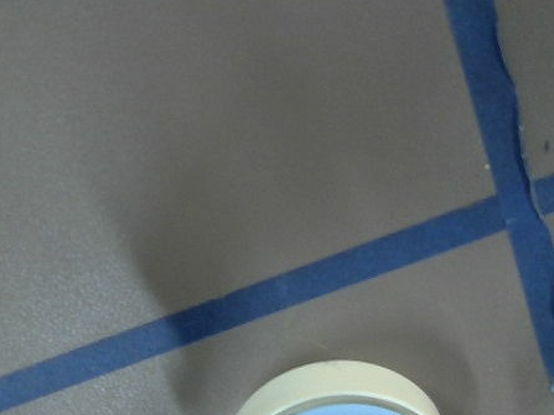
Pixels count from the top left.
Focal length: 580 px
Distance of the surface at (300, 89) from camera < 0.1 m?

No.

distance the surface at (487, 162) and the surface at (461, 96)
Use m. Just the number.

0.019

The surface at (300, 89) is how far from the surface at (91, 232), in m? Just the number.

0.065

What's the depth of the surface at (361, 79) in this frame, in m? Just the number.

0.138

